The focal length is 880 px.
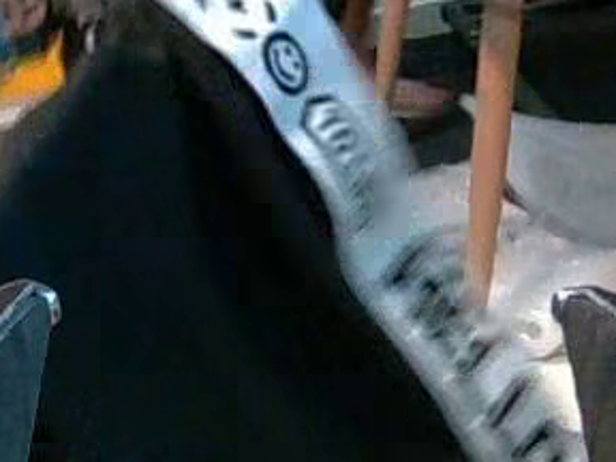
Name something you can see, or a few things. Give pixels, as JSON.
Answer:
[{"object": "garment", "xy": [214, 396]}]

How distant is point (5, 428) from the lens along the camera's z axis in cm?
8.6

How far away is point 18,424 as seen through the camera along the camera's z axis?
0.091 meters

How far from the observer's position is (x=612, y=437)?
0.101 metres

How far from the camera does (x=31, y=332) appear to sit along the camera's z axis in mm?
99

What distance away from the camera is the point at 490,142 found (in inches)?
41.86
